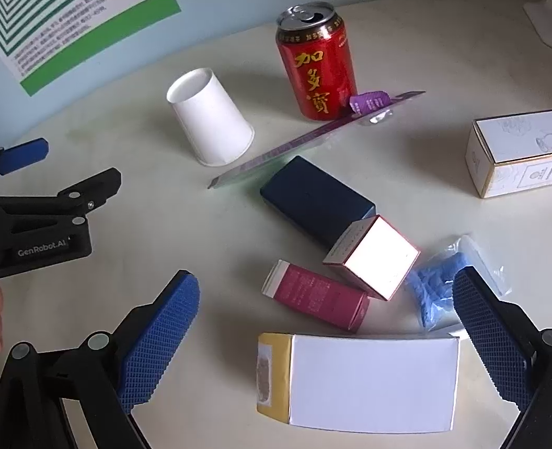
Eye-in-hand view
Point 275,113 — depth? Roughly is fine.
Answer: About 35 centimeters.
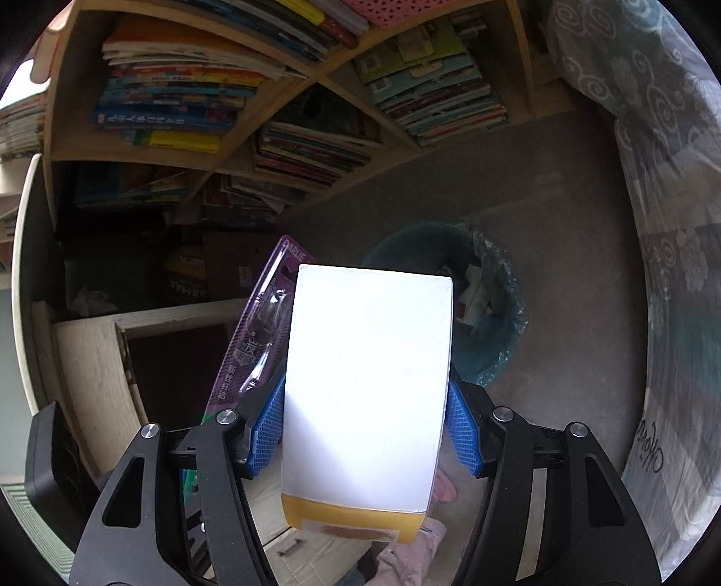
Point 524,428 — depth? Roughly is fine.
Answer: About 6 centimeters.
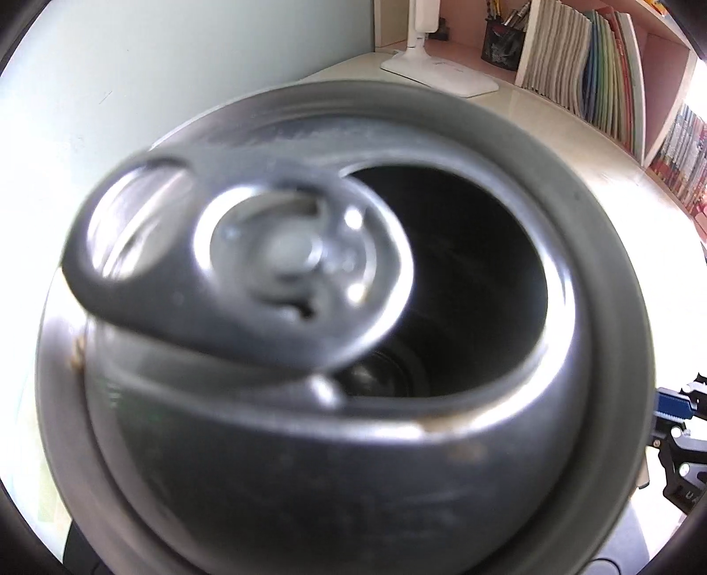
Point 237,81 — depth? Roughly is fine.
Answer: About 24 centimeters.
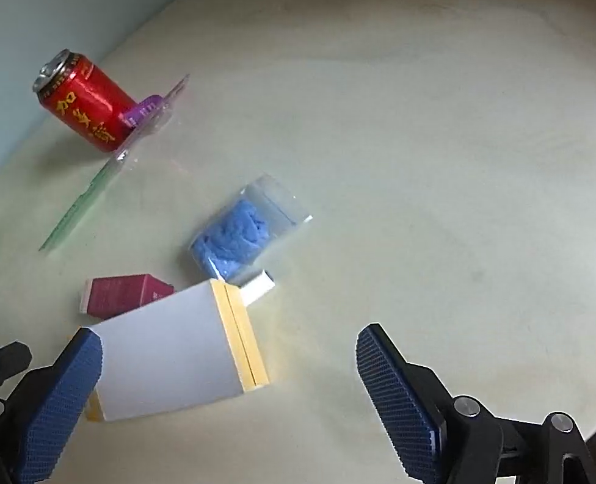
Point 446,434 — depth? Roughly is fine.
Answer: About 7 centimeters.
